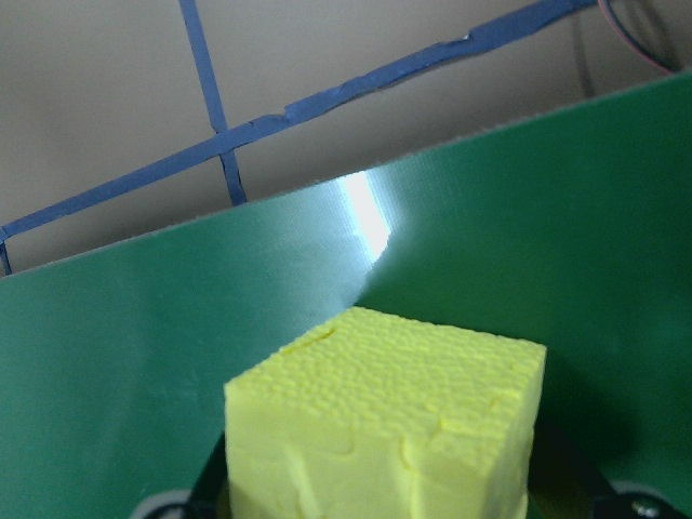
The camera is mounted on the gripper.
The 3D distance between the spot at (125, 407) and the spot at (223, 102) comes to 15.3 centimeters.
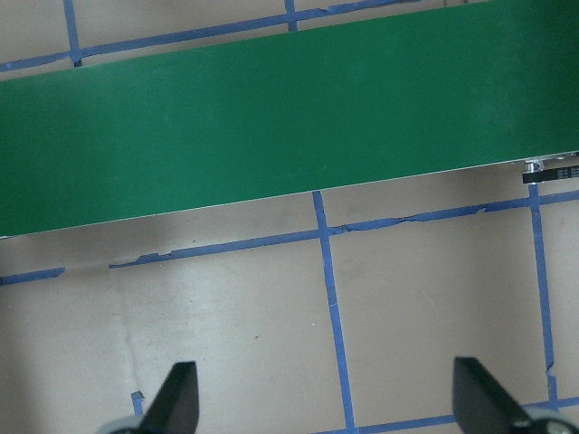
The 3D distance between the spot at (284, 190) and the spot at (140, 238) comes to 19.3 centimeters.
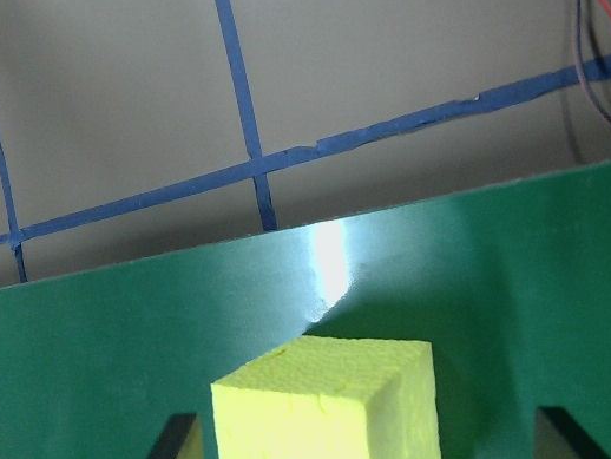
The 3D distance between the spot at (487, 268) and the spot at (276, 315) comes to 9.5 centimeters.
